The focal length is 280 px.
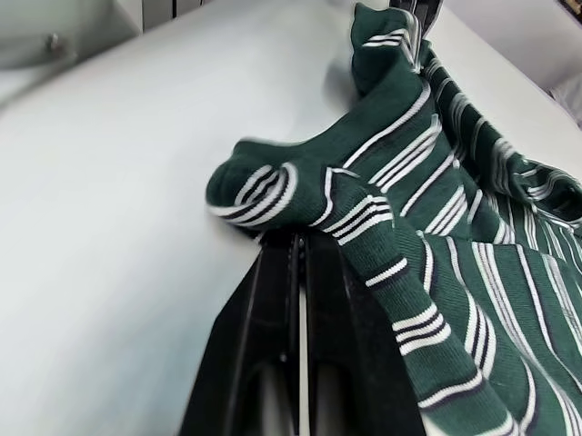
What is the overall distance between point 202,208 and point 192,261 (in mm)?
17

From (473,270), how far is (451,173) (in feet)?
0.171

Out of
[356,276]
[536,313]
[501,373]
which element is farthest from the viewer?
[536,313]

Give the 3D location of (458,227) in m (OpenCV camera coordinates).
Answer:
(0.088, -0.002, 0.148)

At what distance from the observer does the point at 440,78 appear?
0.630 feet

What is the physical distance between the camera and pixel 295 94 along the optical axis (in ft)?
0.493

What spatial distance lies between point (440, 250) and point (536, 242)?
0.364ft

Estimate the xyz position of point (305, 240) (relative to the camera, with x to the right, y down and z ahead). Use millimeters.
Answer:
(3, 3, 84)

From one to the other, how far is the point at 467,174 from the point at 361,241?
12.8 centimetres

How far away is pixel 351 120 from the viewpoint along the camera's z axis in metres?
0.131

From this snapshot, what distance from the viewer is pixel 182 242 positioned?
0.084 meters

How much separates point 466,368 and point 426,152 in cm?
10.0

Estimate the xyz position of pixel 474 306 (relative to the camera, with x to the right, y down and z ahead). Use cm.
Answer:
(7.5, 3.1, 11.5)

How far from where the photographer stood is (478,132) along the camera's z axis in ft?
0.565

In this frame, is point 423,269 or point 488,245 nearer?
point 423,269

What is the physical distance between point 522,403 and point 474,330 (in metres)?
0.032

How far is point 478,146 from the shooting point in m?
0.174

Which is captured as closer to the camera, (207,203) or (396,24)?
(207,203)

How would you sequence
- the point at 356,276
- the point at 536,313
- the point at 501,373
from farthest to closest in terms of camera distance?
the point at 536,313, the point at 501,373, the point at 356,276

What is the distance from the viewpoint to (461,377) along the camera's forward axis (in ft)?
0.287

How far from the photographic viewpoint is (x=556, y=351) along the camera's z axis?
5.39 inches

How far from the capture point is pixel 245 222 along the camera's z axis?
0.090 meters

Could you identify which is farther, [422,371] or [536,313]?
[536,313]
